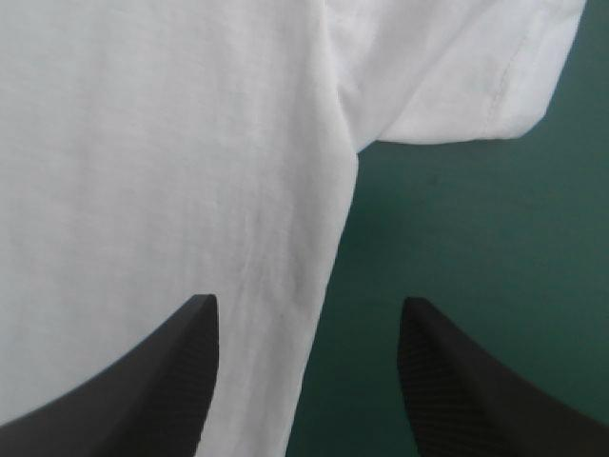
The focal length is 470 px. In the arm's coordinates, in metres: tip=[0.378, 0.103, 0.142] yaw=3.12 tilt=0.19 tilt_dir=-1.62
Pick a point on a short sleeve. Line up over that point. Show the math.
Short sleeve: pixel (430, 70)
Where the gripper would land: (306, 262)
Gap right in the picture ~ 0.043 m
Gap up in the picture ~ 0.073 m
Picture right, in the arm's axes = (cos(yaw), sin(yaw)) = (cos(3.12), sin(3.12)) = (-1.000, 0.022)
Picture up, in the arm's axes = (-sin(yaw), cos(yaw)) = (-0.022, -1.000)
Move = gap right * picture right + gap up * picture up = 0.043 * (-1.000, 0.022) + 0.073 * (-0.022, -1.000) = (-0.045, -0.072) m
New position = tip + move = (0.378, 0.103) + (-0.045, -0.072) = (0.333, 0.031) m
Length of the move = sqrt((-0.045)**2 + (-0.072)**2) = 0.085 m
Lined up already (within 0.02 m)? 0.085 >= 0.02, so no
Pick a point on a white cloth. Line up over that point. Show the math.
White cloth: pixel (183, 137)
Where the gripper would land: (306, 262)
Gap right in the picture ~ -0.046 m
Gap up in the picture ~ 0.047 m
Picture right, in the arm's axes = (cos(yaw), sin(yaw)) = (cos(3.12), sin(3.12)) = (-1.000, 0.022)
Picture up, in the arm's axes = (-sin(yaw), cos(yaw)) = (-0.022, -1.000)
Move = gap right * picture right + gap up * picture up = -0.046 * (-1.000, 0.022) + 0.047 * (-0.022, -1.000) = (0.045, -0.048) m
New position = tip + move = (0.378, 0.103) + (0.045, -0.048) = (0.423, 0.055) m
Length of the move = sqrt(0.045**2 + (-0.048)**2) = 0.066 m
Lined up already (within 0.02 m)? 0.066 >= 0.02, so no
